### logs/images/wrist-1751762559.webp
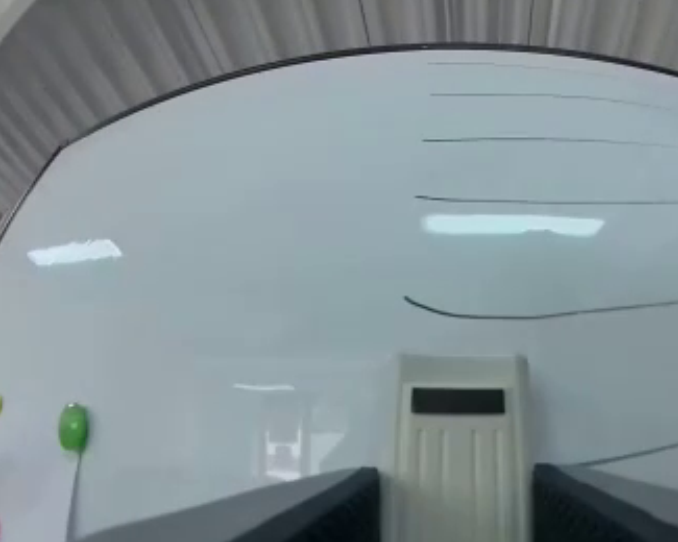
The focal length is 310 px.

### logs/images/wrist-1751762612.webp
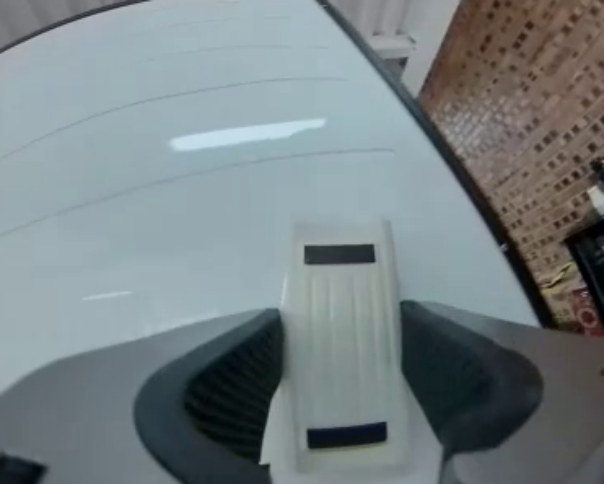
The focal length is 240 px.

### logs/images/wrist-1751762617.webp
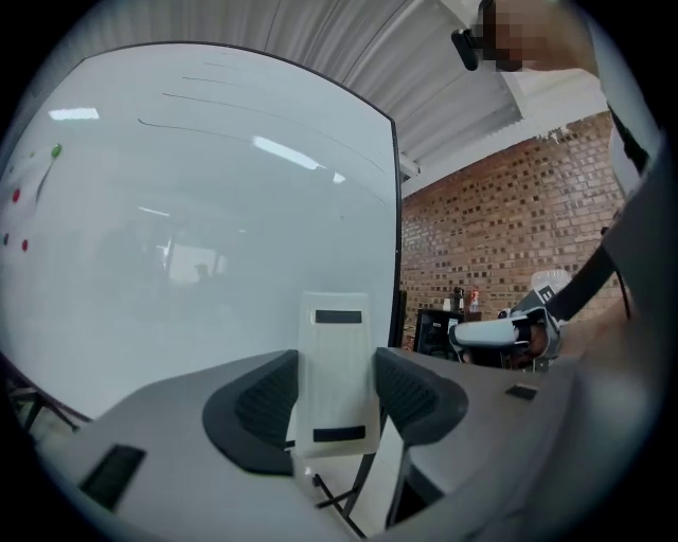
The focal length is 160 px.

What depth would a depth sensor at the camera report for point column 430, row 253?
About 1.868 m

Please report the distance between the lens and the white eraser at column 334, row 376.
About 0.093 m

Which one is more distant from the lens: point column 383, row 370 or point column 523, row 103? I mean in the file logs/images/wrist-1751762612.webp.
Point column 523, row 103

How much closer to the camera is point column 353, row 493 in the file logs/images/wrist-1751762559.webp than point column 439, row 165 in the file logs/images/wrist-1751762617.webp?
1.721 m

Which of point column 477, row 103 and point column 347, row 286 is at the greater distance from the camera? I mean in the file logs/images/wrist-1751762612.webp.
Point column 477, row 103

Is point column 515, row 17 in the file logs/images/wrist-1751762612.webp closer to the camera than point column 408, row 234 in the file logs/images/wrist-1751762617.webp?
Yes

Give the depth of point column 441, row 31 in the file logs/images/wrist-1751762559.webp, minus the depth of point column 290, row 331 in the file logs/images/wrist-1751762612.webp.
1.355 m

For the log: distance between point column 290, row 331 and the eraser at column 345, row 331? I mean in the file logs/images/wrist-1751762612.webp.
About 0.023 m

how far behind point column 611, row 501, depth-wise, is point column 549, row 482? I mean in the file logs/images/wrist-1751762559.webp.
About 0.022 m

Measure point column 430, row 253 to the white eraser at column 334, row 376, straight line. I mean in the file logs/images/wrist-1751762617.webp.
About 2.136 m

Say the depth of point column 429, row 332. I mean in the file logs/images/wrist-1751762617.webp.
About 1.216 m

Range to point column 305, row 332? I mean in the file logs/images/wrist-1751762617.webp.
About 0.100 m

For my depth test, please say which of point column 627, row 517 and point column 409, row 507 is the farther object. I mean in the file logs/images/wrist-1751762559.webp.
Point column 409, row 507

